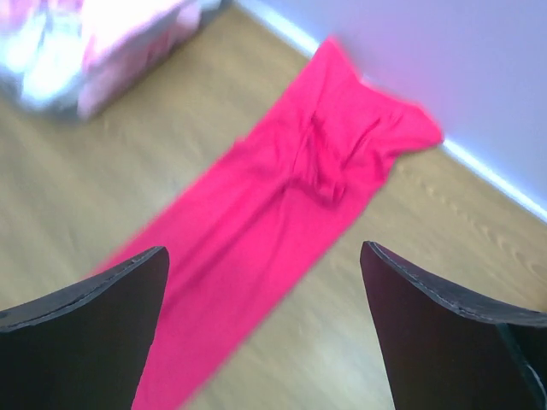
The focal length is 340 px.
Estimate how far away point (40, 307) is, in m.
0.082
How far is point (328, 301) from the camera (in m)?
0.423
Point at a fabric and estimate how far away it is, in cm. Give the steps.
Pixel: (244, 234)
Endpoints: (197, 181), (297, 279)
Apparent size = √((297 - 197)² + (279 - 181)²) = 140 px
True size ≈ 19.6 cm
Distance from the camera = focal length · true size / apparent size = 340 · 19.6 / 140 = 47.6 cm
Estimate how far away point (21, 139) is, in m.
0.520
